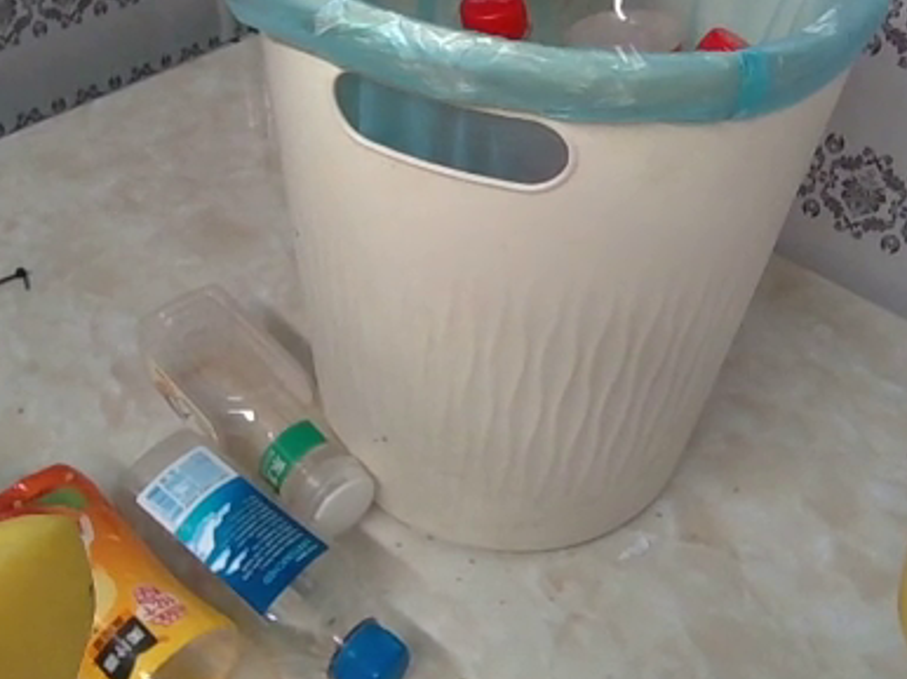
(1) If the blue-capped bottle at (247, 558) is the target, which direction of camera turn would correct the aim, left or right?
Solution: Left.
(2) A vertical line starts at the photo's centre and slides sideways. To reach a side edge without ever crossing the blue-capped bottle at (247, 558), which way should it slide, right or left?
Solution: Right.
